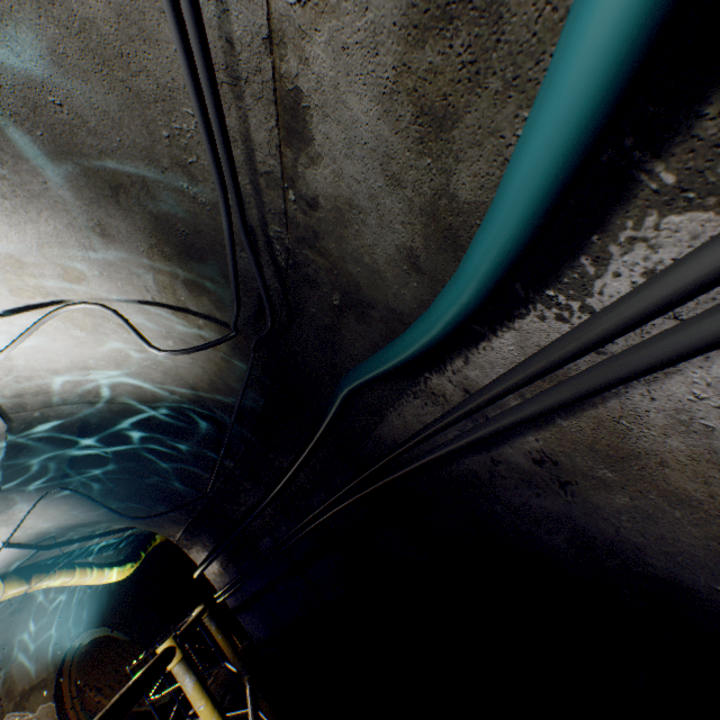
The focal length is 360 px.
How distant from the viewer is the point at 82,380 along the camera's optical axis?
3537mm

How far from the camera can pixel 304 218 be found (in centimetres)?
149

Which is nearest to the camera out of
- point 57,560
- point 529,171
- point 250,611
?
point 529,171

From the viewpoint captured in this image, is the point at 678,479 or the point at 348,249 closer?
the point at 678,479

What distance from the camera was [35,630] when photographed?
779 cm

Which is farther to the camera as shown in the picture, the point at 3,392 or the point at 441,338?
the point at 3,392

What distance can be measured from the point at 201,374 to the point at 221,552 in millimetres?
3286

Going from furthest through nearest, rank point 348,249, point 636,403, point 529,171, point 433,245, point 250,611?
1. point 250,611
2. point 348,249
3. point 433,245
4. point 636,403
5. point 529,171

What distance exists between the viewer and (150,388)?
3809 mm

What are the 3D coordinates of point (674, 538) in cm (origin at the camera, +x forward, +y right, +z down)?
(111, 97, 55)

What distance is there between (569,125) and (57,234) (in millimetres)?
2675

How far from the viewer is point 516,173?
61 centimetres

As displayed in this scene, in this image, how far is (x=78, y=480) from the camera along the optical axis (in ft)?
16.2

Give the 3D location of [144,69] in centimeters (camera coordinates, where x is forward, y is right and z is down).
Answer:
(124, -74, -100)

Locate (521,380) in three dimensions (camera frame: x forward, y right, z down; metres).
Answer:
(1.03, 0.46, 0.06)

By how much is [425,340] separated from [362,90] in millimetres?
699

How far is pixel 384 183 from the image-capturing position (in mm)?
1063

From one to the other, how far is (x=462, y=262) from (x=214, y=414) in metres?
3.80

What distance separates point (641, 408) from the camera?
35.7 inches

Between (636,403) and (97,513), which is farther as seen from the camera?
(97,513)

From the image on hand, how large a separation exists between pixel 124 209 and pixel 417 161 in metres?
1.79

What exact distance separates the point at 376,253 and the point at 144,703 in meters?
12.3

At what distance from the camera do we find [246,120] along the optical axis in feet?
4.07
